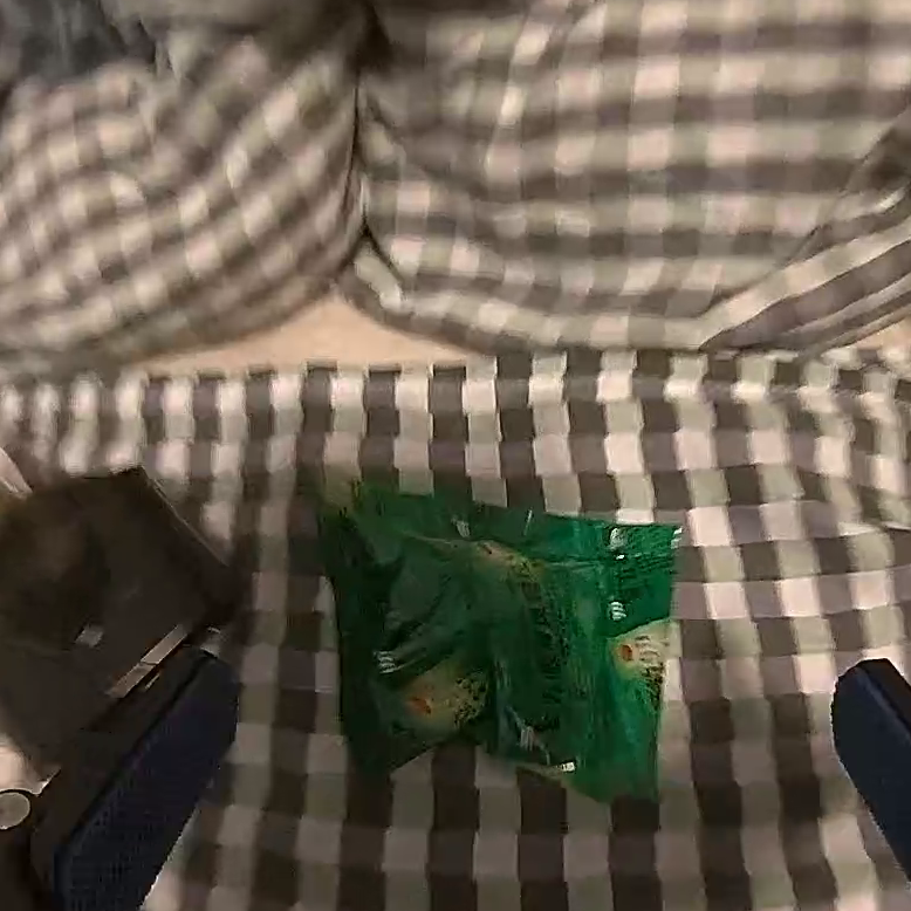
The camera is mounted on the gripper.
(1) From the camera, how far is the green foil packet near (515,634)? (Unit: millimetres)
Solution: Looks like 143 millimetres.
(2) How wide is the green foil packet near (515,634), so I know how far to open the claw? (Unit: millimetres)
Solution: About 72 millimetres, judging by the image.
